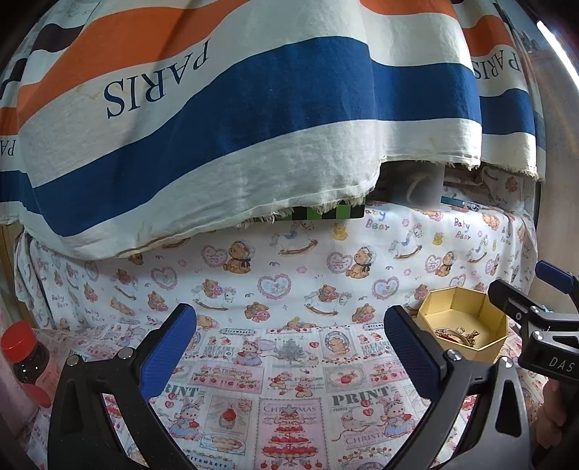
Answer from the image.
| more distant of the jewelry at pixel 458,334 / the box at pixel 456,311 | The box. |
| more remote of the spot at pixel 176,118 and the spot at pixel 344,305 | The spot at pixel 344,305. |
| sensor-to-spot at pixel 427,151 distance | 17.6 centimeters. |
